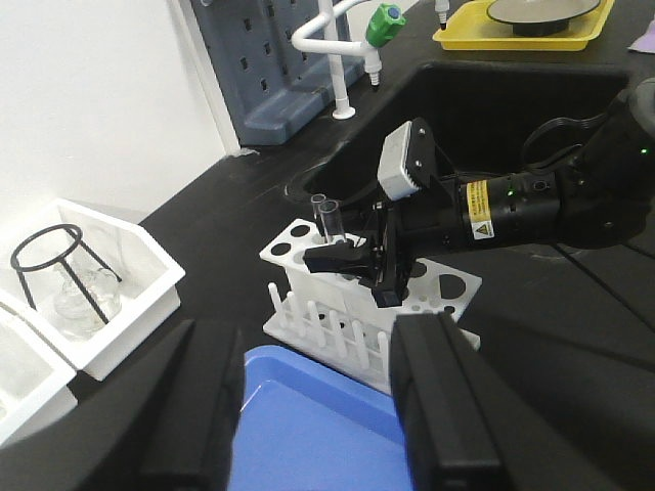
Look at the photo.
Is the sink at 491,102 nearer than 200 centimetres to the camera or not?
yes

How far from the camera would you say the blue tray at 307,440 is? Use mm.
472

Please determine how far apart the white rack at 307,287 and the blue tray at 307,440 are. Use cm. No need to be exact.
15

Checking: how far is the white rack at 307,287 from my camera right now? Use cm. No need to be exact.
53

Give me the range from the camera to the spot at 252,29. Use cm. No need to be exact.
91

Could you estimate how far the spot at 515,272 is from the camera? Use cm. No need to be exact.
58

